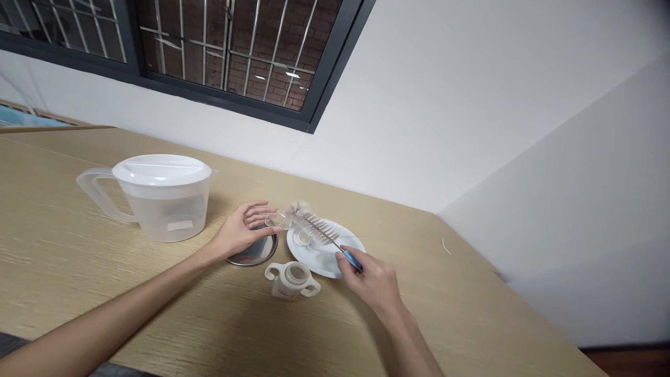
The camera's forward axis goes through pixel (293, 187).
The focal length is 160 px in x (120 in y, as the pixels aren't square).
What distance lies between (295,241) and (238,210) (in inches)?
7.70

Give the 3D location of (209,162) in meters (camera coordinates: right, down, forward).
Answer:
(-0.403, -0.160, 0.780)

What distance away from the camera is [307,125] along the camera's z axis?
0.73 metres

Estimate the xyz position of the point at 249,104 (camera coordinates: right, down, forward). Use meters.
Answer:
(-0.192, -0.475, 0.703)

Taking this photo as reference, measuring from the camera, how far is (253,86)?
1.49 metres

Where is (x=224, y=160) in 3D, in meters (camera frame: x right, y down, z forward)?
(-0.357, -0.189, 0.845)

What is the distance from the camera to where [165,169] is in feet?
0.90

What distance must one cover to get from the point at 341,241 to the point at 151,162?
0.47 metres

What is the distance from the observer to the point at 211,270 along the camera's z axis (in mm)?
320

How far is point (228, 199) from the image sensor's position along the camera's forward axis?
22.26 inches

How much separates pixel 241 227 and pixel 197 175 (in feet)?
0.46

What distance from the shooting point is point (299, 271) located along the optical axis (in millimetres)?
270

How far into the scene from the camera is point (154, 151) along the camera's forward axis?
0.84 m

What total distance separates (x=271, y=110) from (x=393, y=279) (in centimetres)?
82.5

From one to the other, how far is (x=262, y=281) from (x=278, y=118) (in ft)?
2.53

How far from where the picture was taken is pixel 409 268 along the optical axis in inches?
19.19

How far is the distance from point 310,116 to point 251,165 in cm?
41.3

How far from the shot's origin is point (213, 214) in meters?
0.47
